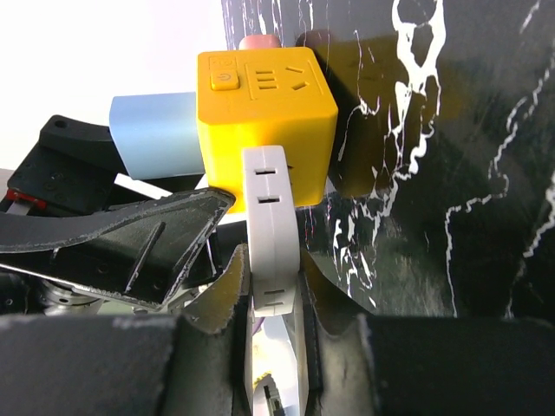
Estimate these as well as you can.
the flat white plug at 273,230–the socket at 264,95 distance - 7 centimeters
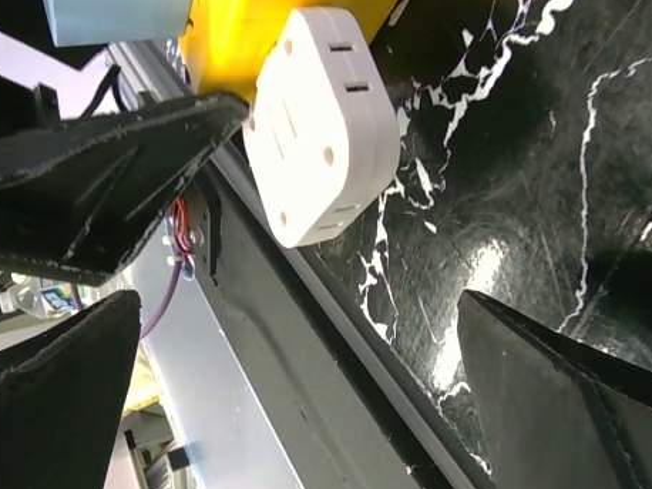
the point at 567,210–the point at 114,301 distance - 11 centimeters
